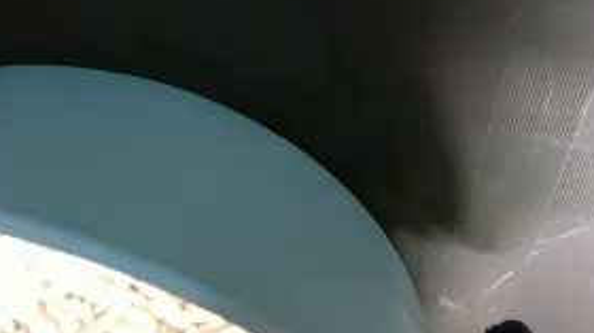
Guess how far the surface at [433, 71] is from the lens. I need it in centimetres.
About 9.2 cm.
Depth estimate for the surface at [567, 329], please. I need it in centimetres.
I'd estimate 11.2 cm.
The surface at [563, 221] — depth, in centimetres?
Estimated at 10.1 cm.
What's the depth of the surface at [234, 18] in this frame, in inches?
Around 3.7 in.
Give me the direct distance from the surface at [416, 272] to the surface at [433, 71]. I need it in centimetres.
The distance is about 3.6 cm.
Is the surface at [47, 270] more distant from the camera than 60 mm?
yes
